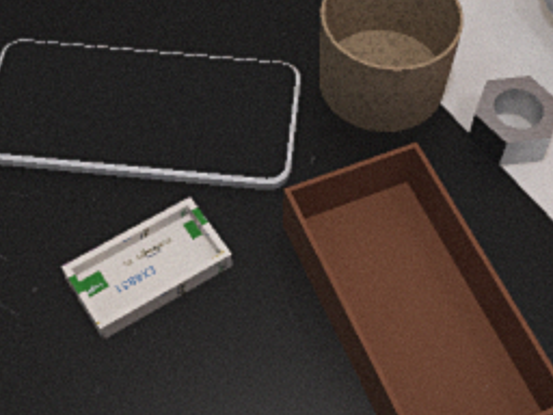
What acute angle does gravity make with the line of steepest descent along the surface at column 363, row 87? 2 deg
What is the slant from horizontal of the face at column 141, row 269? 0 deg
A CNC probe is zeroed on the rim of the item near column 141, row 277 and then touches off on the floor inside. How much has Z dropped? 8 mm
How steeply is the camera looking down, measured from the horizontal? 59 deg
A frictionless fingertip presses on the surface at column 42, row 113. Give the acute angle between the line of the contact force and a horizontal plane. 90 deg
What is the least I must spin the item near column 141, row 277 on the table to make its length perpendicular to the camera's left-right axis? 55 deg
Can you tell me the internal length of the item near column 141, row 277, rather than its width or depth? 61 mm
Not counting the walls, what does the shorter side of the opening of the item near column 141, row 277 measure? 30 mm
